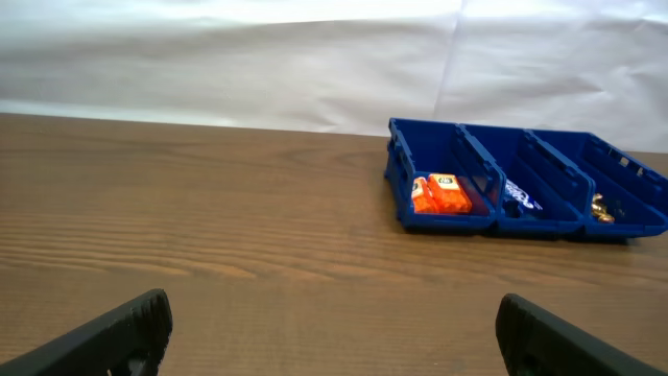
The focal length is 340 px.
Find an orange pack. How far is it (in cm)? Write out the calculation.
Position in the image: (453, 203)
Endpoints: (434, 199), (461, 188)
Apparent span = √((461 - 434)² + (199 - 188)²) = 29 px
True span ≈ 3.5 cm
Depth = focal length × true span / apparent span = 340 × 3.5 / 29 = 41.0 cm
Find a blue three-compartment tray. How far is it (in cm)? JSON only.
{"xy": [565, 166], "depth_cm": 38.7}
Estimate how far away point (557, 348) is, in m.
0.068
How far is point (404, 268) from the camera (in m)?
0.341
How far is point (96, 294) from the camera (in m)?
0.288
